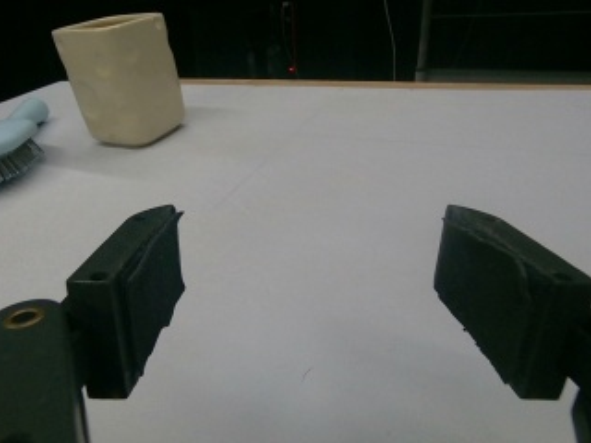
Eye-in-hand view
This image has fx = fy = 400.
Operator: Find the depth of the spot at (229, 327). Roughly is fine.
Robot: around 18 centimeters
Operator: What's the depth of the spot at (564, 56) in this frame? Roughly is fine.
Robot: around 134 centimeters
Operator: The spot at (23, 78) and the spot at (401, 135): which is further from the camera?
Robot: the spot at (23, 78)
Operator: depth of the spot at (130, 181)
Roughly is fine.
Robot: around 32 centimeters
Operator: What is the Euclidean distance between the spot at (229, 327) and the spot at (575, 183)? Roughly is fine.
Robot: around 23 centimeters
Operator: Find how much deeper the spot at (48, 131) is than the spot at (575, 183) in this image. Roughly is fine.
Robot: around 19 centimeters
